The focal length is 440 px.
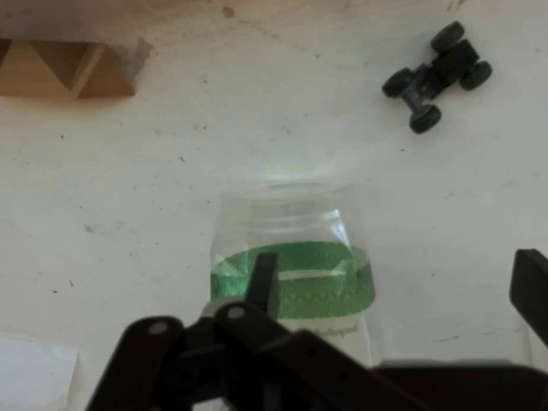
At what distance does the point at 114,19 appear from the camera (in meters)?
0.185

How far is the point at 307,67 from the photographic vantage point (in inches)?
7.12

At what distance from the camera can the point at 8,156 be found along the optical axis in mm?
213

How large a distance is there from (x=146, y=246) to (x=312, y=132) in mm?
99

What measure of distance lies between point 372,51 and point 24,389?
247 millimetres

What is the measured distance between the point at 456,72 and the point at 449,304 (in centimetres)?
11.4

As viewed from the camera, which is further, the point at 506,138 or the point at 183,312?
the point at 183,312

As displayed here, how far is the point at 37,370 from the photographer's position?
24.5 centimetres

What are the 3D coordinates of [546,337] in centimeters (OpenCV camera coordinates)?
(8.5, 4.1, 12.9)

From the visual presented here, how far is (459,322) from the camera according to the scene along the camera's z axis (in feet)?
0.701

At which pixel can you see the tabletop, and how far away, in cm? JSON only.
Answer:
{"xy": [527, 186], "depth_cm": 18.6}

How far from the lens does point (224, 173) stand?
201 mm

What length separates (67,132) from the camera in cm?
20.5

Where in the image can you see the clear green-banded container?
(322,300)

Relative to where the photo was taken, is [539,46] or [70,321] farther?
[70,321]

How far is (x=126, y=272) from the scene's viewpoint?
0.742 feet

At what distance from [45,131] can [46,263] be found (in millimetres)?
68

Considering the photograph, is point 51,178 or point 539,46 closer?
point 539,46

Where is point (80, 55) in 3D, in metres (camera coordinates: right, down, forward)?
(-0.076, -0.059, 0.181)
